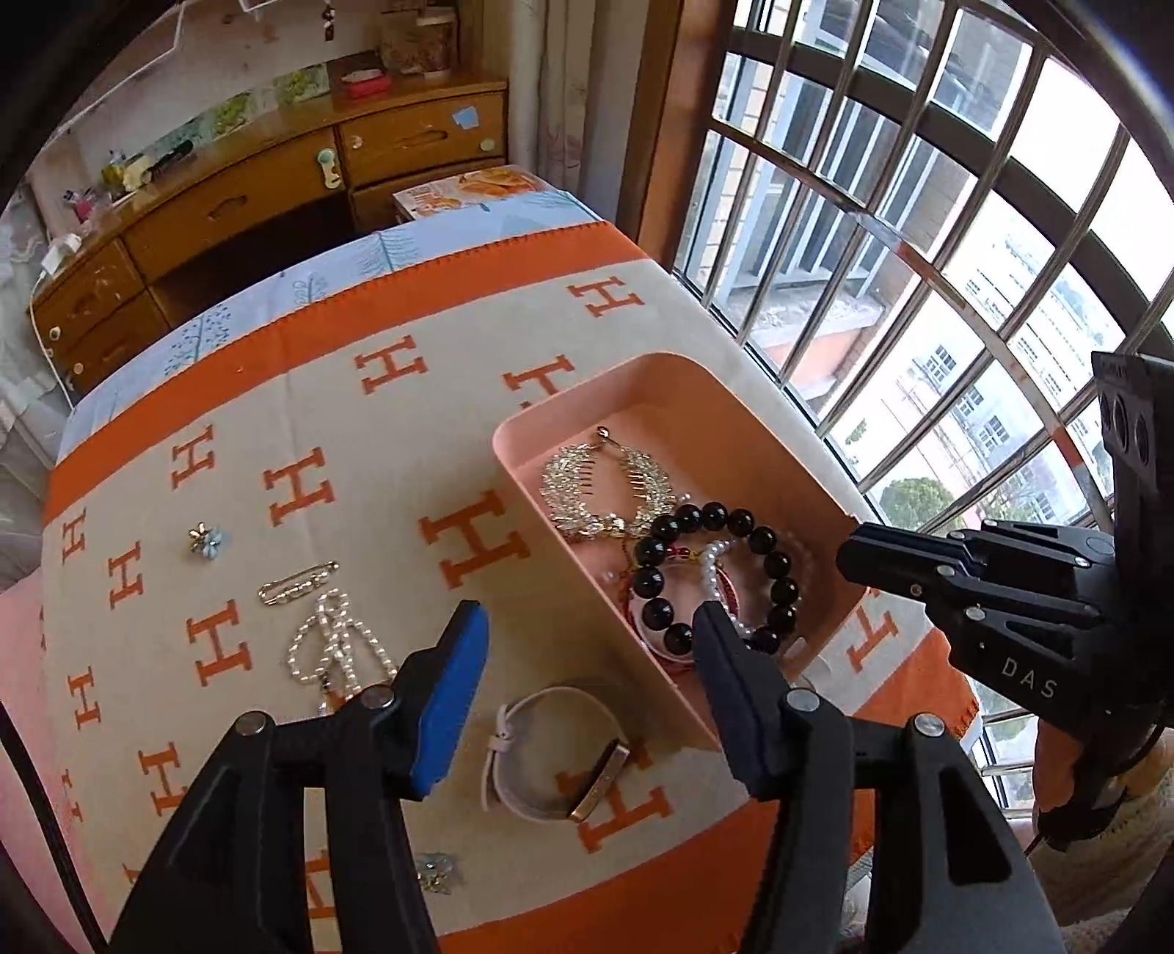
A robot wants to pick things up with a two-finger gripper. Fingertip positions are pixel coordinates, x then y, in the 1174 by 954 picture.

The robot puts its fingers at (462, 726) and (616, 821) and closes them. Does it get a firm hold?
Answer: Yes

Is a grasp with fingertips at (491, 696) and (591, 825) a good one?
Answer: Yes

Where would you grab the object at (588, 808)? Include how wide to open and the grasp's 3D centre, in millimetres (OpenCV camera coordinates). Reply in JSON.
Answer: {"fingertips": [[467, 724], [616, 812]], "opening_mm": 81, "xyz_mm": [-19, 125, 179]}

